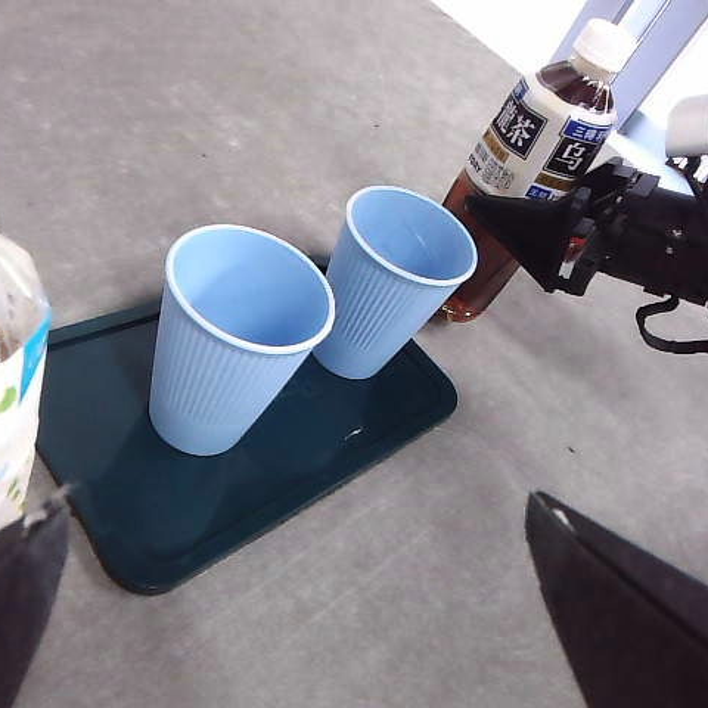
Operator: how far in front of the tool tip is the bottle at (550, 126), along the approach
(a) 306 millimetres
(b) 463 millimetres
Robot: a
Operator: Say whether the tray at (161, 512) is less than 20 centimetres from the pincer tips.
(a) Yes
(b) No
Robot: b
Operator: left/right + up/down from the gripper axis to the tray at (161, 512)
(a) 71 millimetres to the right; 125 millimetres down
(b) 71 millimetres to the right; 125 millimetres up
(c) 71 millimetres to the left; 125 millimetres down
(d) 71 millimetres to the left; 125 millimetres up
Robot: c
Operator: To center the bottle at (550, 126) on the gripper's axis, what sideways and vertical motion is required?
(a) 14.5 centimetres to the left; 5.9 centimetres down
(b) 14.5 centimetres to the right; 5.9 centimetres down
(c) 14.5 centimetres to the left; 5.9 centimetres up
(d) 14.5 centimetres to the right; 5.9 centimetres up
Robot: d
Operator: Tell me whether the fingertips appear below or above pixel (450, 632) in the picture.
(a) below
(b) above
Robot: b
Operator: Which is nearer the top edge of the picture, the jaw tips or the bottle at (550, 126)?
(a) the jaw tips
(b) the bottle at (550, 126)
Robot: b
